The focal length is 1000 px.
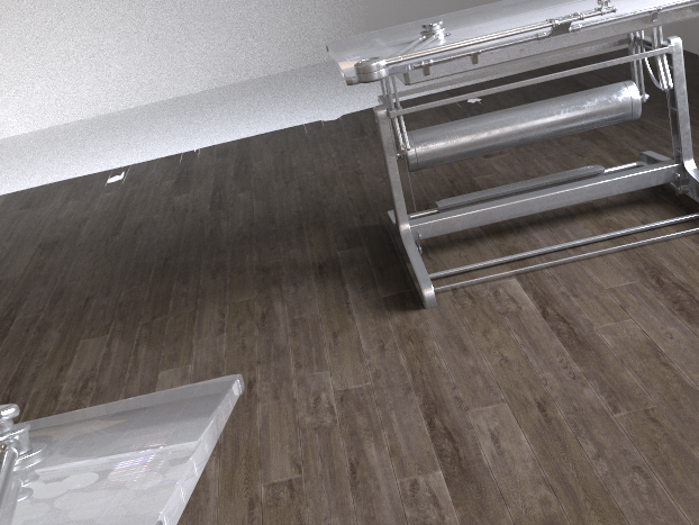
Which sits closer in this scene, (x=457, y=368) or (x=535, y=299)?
(x=457, y=368)

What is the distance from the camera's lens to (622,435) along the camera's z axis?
2.36 m

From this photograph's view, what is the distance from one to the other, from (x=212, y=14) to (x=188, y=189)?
2.98 m

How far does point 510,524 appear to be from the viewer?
84.0 inches

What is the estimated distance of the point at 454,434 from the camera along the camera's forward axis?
8.22 feet

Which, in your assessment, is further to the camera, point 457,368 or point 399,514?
point 457,368

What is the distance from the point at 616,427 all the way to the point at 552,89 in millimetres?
3485

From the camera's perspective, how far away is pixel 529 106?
3724 mm

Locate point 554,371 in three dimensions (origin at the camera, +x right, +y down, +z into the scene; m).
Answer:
(0.55, 0.29, 2.70)

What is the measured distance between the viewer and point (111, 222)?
196 inches

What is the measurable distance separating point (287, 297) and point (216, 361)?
0.47 m

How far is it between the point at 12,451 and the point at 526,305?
7.09 feet

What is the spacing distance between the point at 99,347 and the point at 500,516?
5.95ft

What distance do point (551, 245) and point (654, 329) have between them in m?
0.76

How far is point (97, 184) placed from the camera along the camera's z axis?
5780mm

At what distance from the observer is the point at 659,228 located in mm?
3456

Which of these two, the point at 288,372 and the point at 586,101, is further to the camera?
the point at 586,101

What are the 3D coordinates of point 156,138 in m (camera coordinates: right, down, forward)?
(-1.29, -0.83, 6.63)

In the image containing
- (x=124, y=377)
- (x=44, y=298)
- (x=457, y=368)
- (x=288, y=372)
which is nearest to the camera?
(x=457, y=368)

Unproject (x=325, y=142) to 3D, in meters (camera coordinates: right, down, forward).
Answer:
(-0.14, -0.67, 5.56)

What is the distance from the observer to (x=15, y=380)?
11.1ft

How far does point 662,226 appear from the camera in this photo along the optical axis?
11.4 feet

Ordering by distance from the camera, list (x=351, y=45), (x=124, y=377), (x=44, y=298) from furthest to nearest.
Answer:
1. (x=44, y=298)
2. (x=351, y=45)
3. (x=124, y=377)
